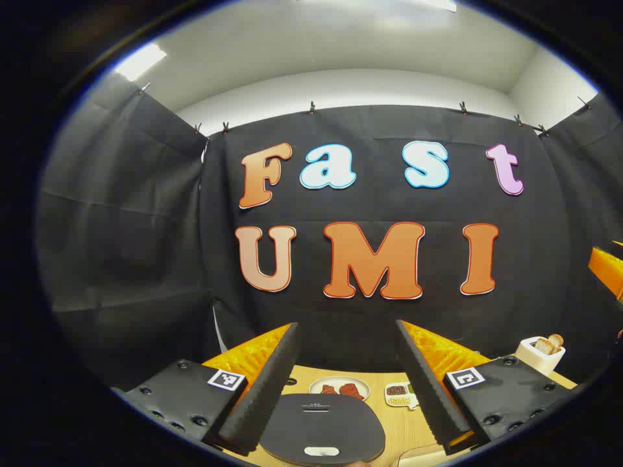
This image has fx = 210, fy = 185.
Input: Kindly provide the distance between the spot at pixel (358, 294) and the spot at pixel (352, 373).
Options: 33.0 inches | 71.8 inches | 15.2 inches
Output: 15.2 inches
Input: Which object has the greater depth, the spot at pixel (358, 294) or the spot at pixel (222, 323)?
Options: the spot at pixel (222, 323) | the spot at pixel (358, 294)
Output: the spot at pixel (222, 323)
Input: At what distance from the camera does the spot at pixel (445, 177) appear?
Options: 25.2 inches | 17.5 inches
Output: 25.2 inches
Input: Camera distance of the spot at pixel (352, 373)?
Options: 24.8 inches | 16.1 inches
Output: 24.8 inches
Input: The spot at pixel (360, 337) is how far from the spot at pixel (445, 177)?
Options: 30.7 inches | 66.2 inches
Output: 30.7 inches
Input: If I'm looking through this camera, how far away is the spot at pixel (360, 337)?
Options: 12.7 inches | 27.3 inches | 58.7 inches
Output: 27.3 inches
Input: From where this photo was taken, how far away is the spot at pixel (337, 283)?
Options: 3.1 inches | 29.5 inches | 14.0 inches | 6.6 inches
Output: 29.5 inches
Input: At what distance from the camera does the spot at pixel (364, 180) appear?
Options: 30.2 inches | 145.4 inches | 66.2 inches
Output: 30.2 inches
